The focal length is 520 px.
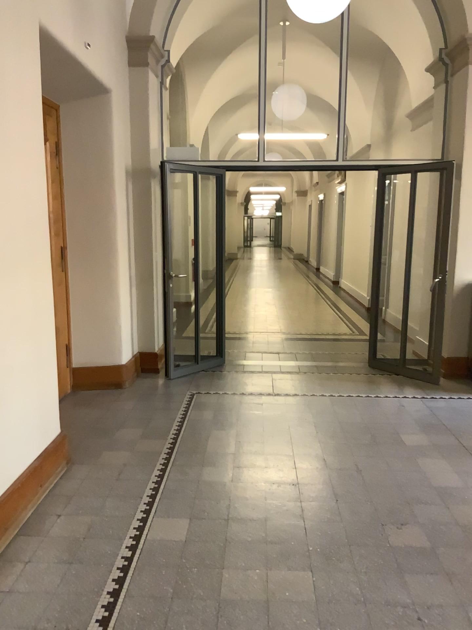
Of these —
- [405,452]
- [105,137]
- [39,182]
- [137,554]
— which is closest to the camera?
[137,554]

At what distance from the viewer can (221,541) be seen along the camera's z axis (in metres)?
2.56

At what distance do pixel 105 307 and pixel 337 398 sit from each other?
7.40 feet

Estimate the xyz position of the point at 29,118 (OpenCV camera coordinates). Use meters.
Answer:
(-1.07, -0.99, 2.72)

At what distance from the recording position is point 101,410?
4301mm

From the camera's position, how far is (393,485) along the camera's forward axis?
10.2 feet

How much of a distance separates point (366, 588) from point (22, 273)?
2.25 m

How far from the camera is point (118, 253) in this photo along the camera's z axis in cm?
488

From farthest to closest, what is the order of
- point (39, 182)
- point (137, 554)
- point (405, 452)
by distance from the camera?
point (405, 452) > point (39, 182) > point (137, 554)

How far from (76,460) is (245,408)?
1480mm

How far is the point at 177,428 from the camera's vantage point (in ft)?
12.9

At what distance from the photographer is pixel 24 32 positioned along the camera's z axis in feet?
8.83

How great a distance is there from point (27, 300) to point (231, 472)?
1591mm

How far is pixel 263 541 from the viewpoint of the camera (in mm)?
2566

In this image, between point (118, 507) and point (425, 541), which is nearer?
point (425, 541)

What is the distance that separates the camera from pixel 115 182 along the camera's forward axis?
4797 millimetres

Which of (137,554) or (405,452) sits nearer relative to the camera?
(137,554)

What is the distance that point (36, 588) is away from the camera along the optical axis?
7.28ft

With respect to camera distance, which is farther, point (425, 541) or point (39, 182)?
point (39, 182)

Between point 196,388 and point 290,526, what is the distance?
7.45ft

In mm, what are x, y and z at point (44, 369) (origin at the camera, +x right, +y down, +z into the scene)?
(-1079, 345, 2965)

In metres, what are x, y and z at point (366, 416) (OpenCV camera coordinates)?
(1.06, 0.87, 4.21)

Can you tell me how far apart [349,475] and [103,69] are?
12.0 feet
